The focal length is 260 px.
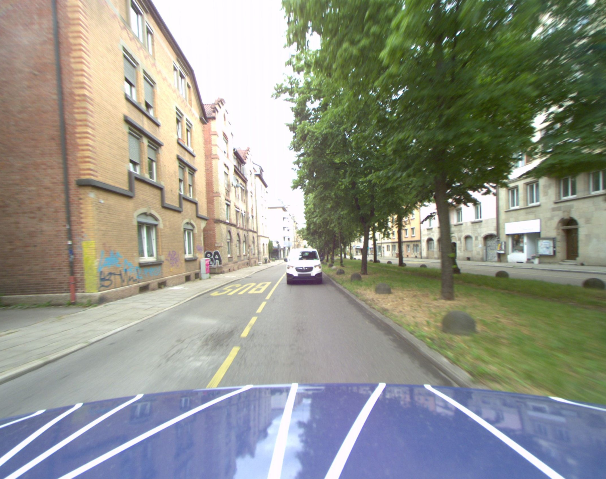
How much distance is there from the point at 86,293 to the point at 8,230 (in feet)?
10.4

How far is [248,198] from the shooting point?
33429 millimetres

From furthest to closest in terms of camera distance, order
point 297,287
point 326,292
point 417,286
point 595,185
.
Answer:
point 595,185 > point 297,287 > point 326,292 > point 417,286

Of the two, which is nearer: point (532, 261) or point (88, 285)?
point (88, 285)

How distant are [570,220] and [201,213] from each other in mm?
25398

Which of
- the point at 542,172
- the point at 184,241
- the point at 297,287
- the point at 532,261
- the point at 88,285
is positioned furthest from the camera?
the point at 532,261

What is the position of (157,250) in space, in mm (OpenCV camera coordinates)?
(-6899, 508, 11958)

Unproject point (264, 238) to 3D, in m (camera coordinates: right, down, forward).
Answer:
(-6.71, -0.19, 44.30)

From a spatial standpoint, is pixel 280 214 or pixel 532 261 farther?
pixel 280 214

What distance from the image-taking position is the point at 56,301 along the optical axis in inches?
311

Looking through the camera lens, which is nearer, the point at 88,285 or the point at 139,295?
the point at 88,285

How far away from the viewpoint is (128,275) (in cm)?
968

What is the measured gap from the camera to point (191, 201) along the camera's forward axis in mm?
15700

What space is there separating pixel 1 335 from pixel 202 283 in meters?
9.62

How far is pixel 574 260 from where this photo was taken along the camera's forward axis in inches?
725

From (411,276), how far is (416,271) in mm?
3111

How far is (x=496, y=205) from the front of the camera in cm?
2484

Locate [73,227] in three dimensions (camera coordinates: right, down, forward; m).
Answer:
(-7.34, -0.36, 8.04)

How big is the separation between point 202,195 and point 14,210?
10.4m

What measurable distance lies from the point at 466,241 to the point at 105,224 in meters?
32.6

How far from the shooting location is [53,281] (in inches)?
315

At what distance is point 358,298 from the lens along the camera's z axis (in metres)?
8.52

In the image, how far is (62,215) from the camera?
8.06m
